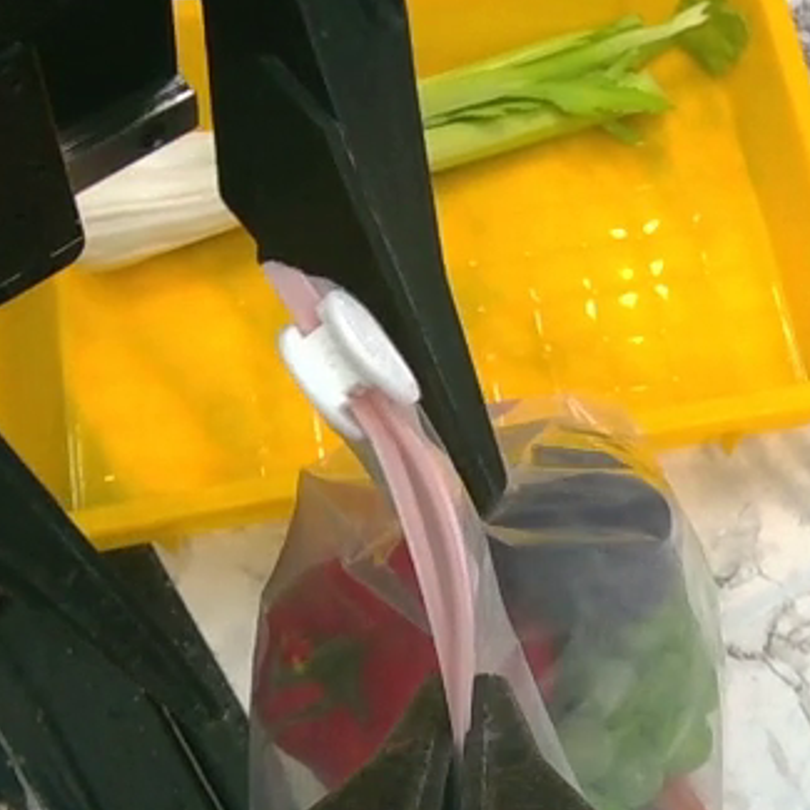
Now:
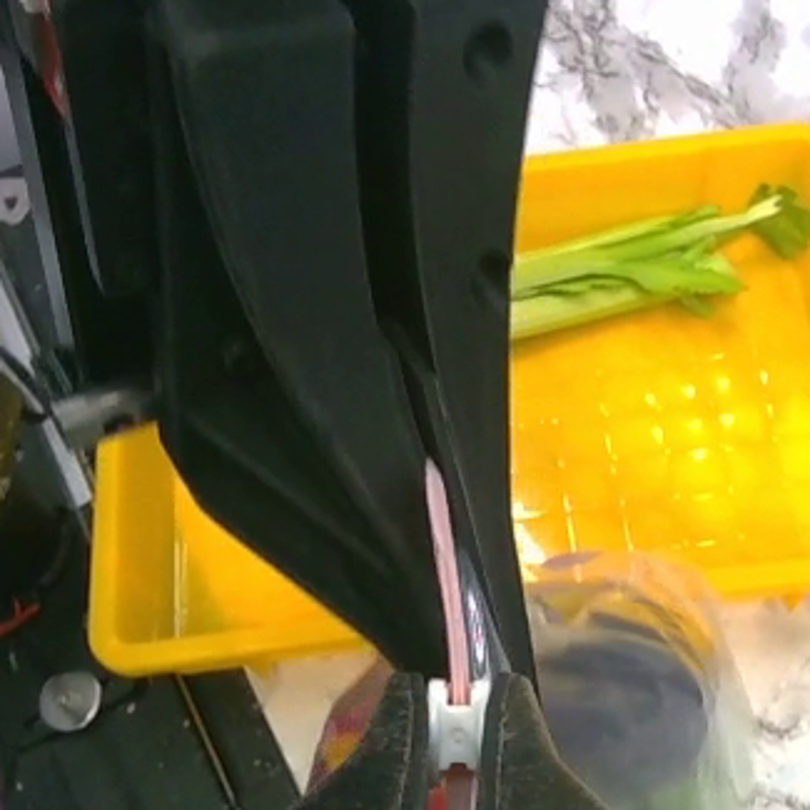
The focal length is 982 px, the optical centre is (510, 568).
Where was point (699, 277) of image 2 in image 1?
[622, 96]
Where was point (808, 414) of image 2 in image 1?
[742, 246]
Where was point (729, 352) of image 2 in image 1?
[657, 181]
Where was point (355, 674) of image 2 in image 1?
[274, 547]
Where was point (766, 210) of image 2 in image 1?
[693, 19]
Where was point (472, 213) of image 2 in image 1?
moved
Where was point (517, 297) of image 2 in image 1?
[424, 126]
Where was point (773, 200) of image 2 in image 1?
[701, 7]
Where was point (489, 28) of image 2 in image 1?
moved
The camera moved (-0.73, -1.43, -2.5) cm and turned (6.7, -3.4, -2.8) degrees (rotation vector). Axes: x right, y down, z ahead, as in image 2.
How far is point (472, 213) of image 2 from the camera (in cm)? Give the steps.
Same point in image 1: it moved, so can't triangulate
Depth by eye ≈ 14.1 cm
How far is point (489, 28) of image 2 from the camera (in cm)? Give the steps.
Same point in image 1: it moved, so can't triangulate
Depth by eye ≈ 12.6 cm
